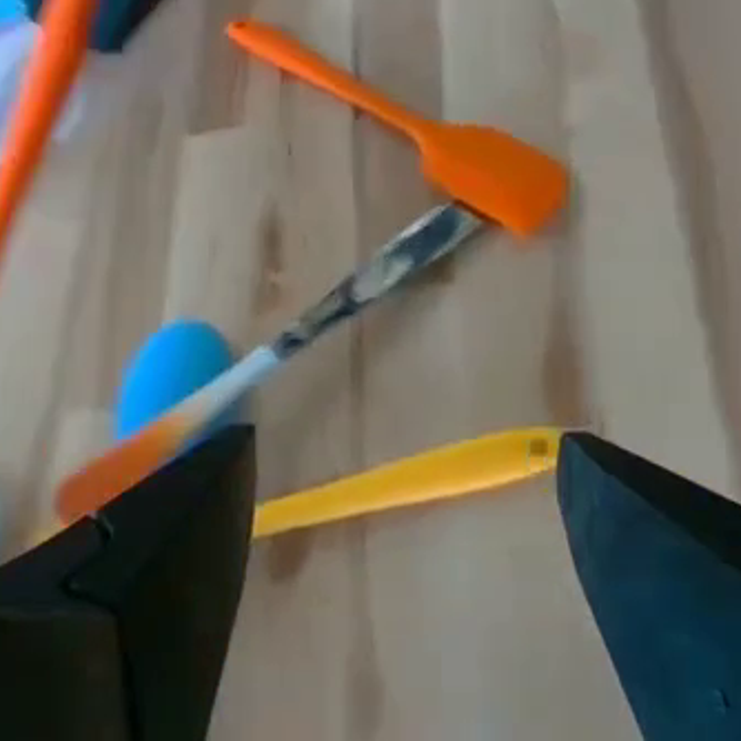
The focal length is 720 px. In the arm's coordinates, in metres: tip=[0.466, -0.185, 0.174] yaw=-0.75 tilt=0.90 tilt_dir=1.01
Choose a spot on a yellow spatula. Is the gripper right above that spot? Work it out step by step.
Yellow spatula: at (400, 482)
Where the gripper would land: (479, 633)
Error right in the picture: about -0.022 m
Error up in the picture: about 0.049 m
Picture right, in the arm's axes = (cos(yaw), sin(yaw)) = (cos(-0.75), sin(-0.75)) = (0.732, -0.682)
Picture up, in the arm's axes = (-sin(yaw), cos(yaw)) = (0.682, 0.732)
Move = error right * picture right + error up * picture up = -0.022 * (0.732, -0.682) + 0.049 * (0.682, 0.732) = (0.017, 0.051) m
New position = tip + move = (0.466, -0.185) + (0.017, 0.051) = (0.483, -0.134) m
Distance to move = sqrt(0.017^2 + 0.051^2) = 0.054 m
Lined up (within 0.02 m)? 0.054 >= 0.02, so no
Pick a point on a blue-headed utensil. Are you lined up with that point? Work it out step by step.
Blue-headed utensil: at (171, 371)
Where the gripper would land: (479, 633)
Error right in the picture: about -0.115 m
Error up in the picture: about 0.103 m
Picture right, in the arm's axes = (cos(yaw), sin(yaw)) = (cos(-0.75), sin(-0.75)) = (0.732, -0.682)
Picture up, in the arm's axes = (-sin(yaw), cos(yaw)) = (0.682, 0.732)
Move = error right * picture right + error up * picture up = -0.115 * (0.732, -0.682) + 0.103 * (0.682, 0.732) = (-0.014, 0.154) m
New position = tip + move = (0.466, -0.185) + (-0.014, 0.154) = (0.452, -0.031) m
Distance to move = sqrt((-0.014)^2 + 0.154^2) = 0.155 m
Lined up (within 0.02 m)? 0.155 >= 0.02, so no
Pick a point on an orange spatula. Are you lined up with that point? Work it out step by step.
Orange spatula: at (491, 171)
Where the gripper would land: (479, 633)
Error right in the picture: about 0.024 m
Error up in the picture: about 0.174 m
Picture right, in the arm's axes = (cos(yaw), sin(yaw)) = (cos(-0.75), sin(-0.75)) = (0.732, -0.682)
Picture up, in the arm's axes = (-sin(yaw), cos(yaw)) = (0.682, 0.732)
Move = error right * picture right + error up * picture up = 0.024 * (0.732, -0.682) + 0.174 * (0.682, 0.732) = (0.136, 0.111) m
New position = tip + move = (0.466, -0.185) + (0.136, 0.111) = (0.602, -0.074) m
Distance to move = sqrt(0.136^2 + 0.111^2) = 0.176 m
Lined up (within 0.02 m)? 0.176 >= 0.02, so no
